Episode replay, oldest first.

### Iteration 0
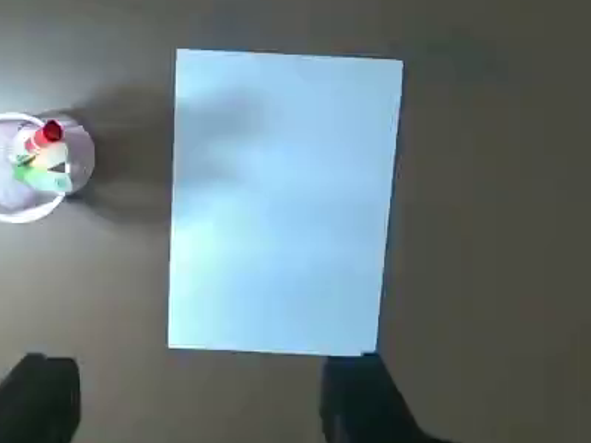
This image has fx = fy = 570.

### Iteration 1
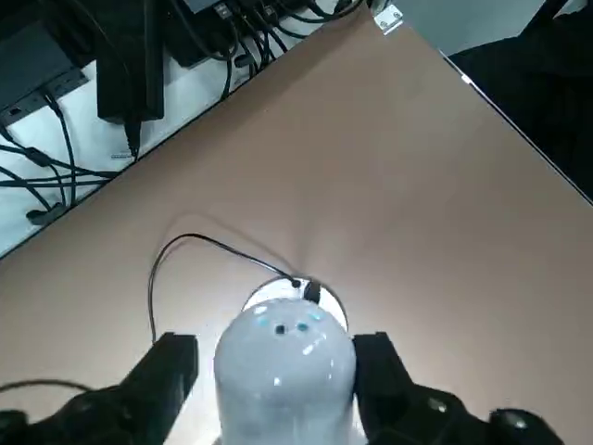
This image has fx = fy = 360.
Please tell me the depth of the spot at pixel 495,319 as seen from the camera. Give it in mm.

494 millimetres.

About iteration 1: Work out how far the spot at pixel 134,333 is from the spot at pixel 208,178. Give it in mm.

224 millimetres.

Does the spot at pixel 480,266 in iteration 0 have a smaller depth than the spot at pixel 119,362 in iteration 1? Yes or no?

No.

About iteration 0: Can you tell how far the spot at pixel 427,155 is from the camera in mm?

562 millimetres.

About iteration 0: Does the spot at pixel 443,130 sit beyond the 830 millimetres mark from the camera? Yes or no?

No.

